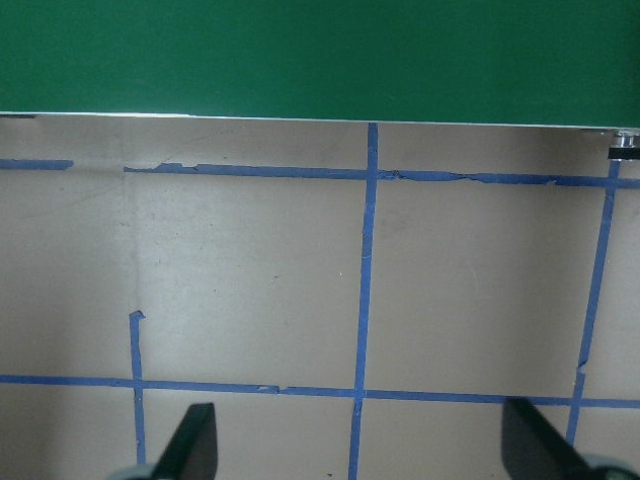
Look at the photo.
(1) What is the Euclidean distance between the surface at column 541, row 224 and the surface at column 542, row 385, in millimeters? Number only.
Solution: 179
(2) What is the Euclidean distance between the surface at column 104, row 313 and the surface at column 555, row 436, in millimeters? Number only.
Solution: 487
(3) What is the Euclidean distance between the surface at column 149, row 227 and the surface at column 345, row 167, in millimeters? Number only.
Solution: 212
